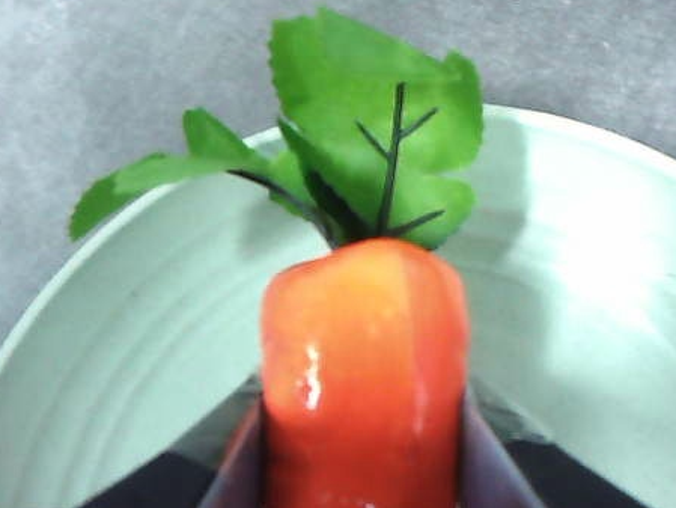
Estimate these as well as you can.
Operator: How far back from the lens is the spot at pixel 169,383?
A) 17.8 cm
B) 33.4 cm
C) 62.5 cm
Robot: A)
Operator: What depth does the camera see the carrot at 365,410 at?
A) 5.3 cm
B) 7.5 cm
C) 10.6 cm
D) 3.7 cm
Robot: C)
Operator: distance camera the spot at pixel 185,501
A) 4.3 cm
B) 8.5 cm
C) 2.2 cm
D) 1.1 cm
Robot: B)
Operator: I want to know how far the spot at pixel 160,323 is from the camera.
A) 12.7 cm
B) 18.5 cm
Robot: B)
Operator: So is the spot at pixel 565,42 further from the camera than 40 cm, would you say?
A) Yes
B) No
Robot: B)
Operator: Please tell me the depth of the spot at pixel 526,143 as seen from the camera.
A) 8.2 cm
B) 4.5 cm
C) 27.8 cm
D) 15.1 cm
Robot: D)
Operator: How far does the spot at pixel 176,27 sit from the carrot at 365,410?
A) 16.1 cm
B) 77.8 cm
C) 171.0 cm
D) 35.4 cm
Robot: A)
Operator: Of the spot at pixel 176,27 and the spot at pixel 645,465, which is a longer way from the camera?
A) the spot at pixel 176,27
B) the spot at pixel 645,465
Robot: A)
